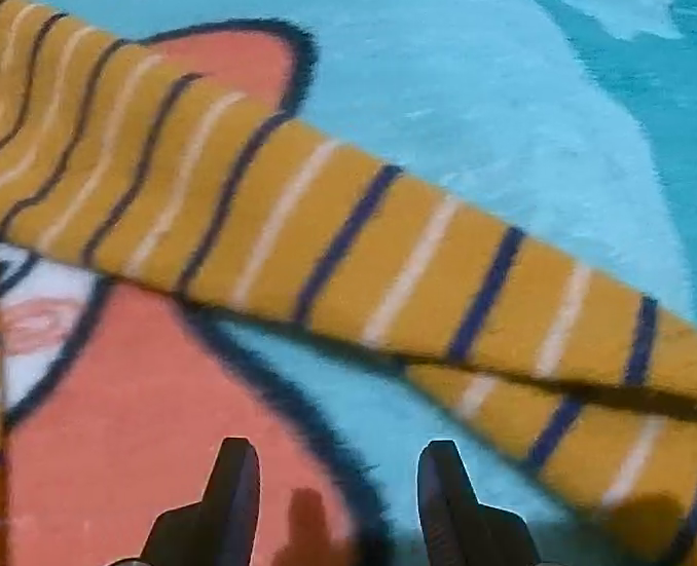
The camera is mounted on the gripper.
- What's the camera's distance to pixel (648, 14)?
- 24.1 cm.
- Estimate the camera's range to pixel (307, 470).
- Roughly 16.7 cm.
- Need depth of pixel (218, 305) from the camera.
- Somewhere near 18.4 cm.
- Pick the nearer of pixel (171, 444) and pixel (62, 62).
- That's pixel (171, 444).
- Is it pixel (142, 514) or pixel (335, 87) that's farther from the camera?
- Pixel (335, 87) is farther.
